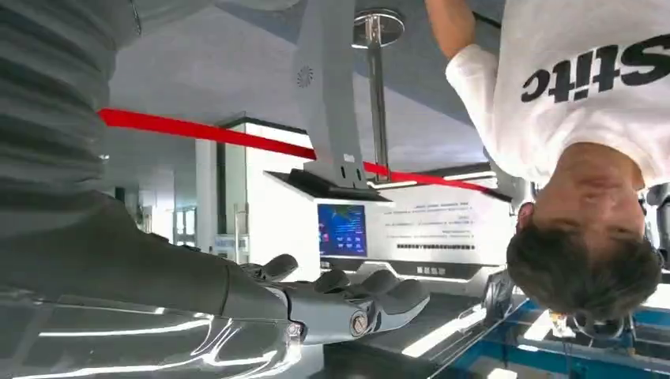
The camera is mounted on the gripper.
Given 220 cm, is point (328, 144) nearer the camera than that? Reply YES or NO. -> YES
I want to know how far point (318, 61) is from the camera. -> About 138 cm
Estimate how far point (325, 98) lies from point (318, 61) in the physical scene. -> About 16 cm
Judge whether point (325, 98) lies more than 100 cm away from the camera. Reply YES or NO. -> YES
